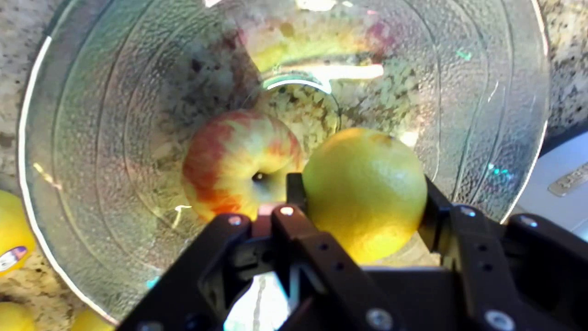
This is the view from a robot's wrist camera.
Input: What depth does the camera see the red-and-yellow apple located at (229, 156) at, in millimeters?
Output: 203
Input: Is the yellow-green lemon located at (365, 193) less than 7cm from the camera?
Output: no
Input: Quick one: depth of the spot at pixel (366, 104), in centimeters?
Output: 30.6
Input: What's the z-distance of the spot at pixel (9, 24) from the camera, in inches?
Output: 8.5
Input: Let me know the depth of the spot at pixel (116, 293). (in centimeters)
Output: 20.1
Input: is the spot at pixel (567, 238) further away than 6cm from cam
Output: yes
